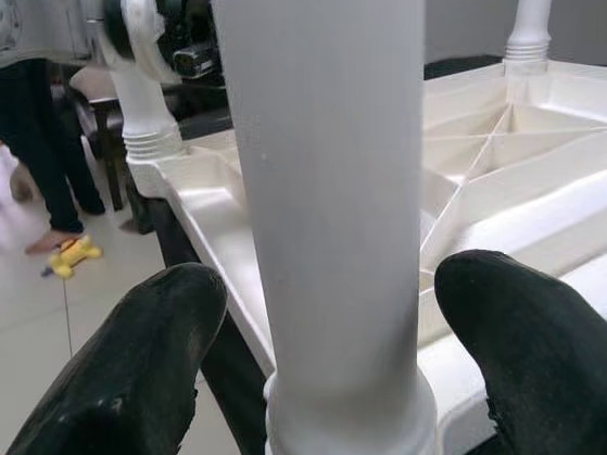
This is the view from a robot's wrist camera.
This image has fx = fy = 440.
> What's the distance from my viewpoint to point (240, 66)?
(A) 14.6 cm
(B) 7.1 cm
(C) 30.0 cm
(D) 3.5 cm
B
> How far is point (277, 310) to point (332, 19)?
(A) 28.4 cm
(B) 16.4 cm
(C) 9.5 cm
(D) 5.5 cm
D
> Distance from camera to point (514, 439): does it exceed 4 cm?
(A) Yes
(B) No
A
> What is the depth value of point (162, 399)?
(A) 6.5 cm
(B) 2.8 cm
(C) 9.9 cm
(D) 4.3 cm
A
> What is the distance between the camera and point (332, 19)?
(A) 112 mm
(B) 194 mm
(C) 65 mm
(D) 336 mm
C
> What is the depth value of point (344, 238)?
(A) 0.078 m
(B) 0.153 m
A
